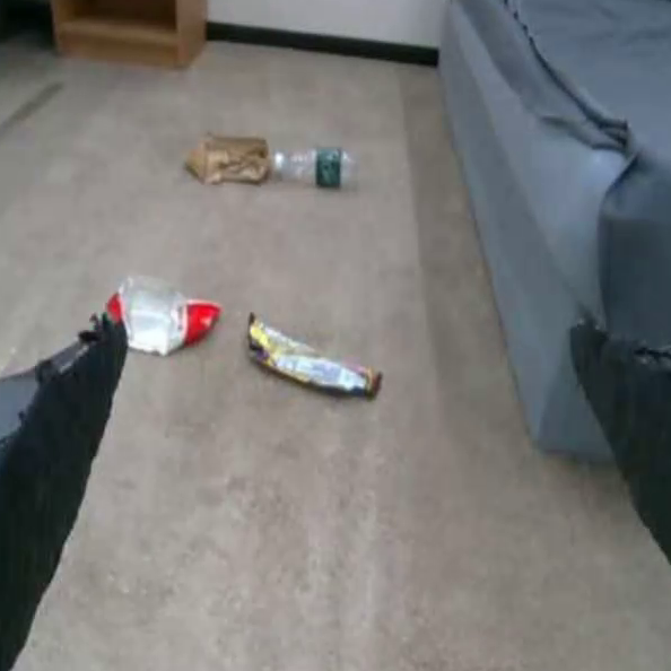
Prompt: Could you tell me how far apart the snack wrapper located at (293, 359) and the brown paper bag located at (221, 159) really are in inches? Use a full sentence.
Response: The 3D distance between the snack wrapper located at (293, 359) and the brown paper bag located at (221, 159) comes to 20.8 in.

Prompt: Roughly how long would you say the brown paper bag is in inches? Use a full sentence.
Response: The actual length of the brown paper bag is close to 7.0 in.

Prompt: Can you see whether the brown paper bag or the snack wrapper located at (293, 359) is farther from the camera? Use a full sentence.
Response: Comparing the brown paper bag with the snack wrapper located at (293, 359), the object at greater depth is the brown paper bag.

